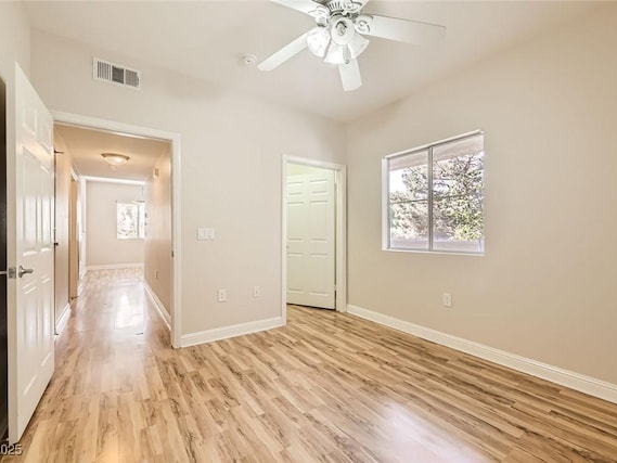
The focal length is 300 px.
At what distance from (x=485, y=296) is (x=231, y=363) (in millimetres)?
2314

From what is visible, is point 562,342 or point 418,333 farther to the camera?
point 418,333

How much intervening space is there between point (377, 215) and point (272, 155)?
4.82ft

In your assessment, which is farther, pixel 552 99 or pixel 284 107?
pixel 284 107

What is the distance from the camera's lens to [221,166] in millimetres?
3116

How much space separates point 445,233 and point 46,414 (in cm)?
343

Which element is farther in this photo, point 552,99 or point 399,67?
point 399,67

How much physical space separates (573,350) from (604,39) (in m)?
2.17

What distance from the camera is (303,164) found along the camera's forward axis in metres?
3.77

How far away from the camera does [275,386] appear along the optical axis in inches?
85.2

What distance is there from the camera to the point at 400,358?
2640mm

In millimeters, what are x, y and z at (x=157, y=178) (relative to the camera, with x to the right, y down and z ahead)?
(-2404, -849, 4692)

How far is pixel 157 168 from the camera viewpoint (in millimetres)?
4731

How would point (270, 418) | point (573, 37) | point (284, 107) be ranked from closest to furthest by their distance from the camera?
point (270, 418) → point (573, 37) → point (284, 107)

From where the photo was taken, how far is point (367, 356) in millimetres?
2690

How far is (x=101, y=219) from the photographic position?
8609 millimetres

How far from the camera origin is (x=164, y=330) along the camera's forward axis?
3381mm

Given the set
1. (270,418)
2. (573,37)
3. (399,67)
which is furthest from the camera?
(399,67)

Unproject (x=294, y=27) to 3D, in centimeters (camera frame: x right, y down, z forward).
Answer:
(-11, -154, 222)

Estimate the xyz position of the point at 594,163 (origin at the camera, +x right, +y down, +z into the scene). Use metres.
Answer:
(1.98, -0.47, 2.05)

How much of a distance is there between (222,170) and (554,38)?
3.01m

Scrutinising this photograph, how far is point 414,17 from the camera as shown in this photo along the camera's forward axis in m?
2.08

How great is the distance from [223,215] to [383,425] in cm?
234
